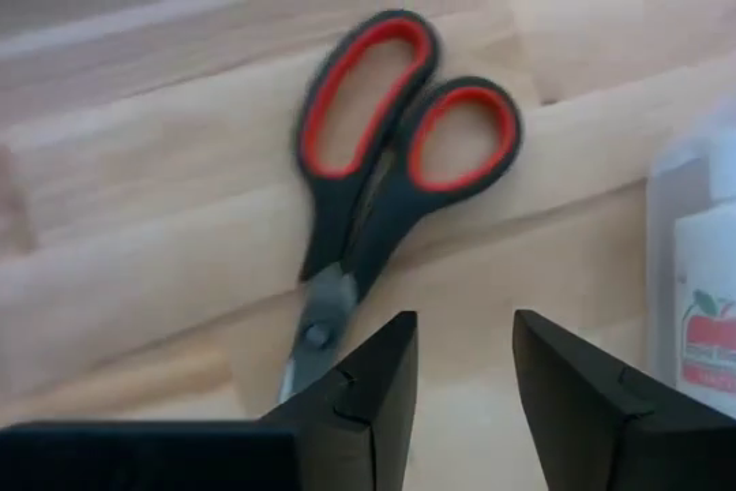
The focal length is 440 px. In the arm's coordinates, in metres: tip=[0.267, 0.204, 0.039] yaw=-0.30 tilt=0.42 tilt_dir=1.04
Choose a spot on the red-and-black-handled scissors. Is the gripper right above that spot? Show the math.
Red-and-black-handled scissors: pixel (363, 222)
Going straight down, the gripper lands at: (442, 309)
Gap right in the image ≈ -0.030 m
Gap up in the image ≈ 0.032 m
Image right, in the arm's axes = (cos(yaw), sin(yaw)) = (cos(-0.30), sin(-0.30)) = (0.955, -0.296)
Image up, in the arm's axes = (-sin(yaw), cos(yaw)) = (0.296, 0.955)
Move = gap right · image right + gap up · image up = -0.030 · (0.955, -0.296) + 0.032 · (0.296, 0.955) = (-0.019, 0.039) m
Target = tip + move = (0.267, 0.204) + (-0.019, 0.039) = (0.248, 0.243) m
Length of the move = √((-0.019)² + 0.039²) = 0.043 m
Lined up (within 0.02 m)? 0.043 ≥ 0.02, so no
